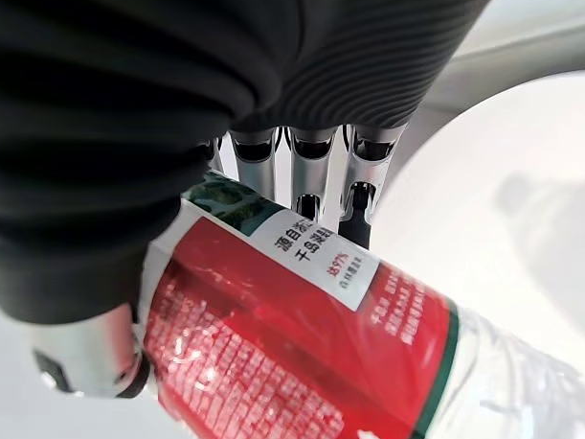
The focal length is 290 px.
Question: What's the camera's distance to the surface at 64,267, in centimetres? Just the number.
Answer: 5.0

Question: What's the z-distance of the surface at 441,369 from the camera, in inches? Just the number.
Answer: 2.8

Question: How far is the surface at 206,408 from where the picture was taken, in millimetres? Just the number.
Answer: 71

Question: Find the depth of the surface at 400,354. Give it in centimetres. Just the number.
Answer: 7.1

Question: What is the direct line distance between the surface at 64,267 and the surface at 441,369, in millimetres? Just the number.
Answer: 85

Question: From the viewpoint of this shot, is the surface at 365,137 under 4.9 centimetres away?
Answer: no

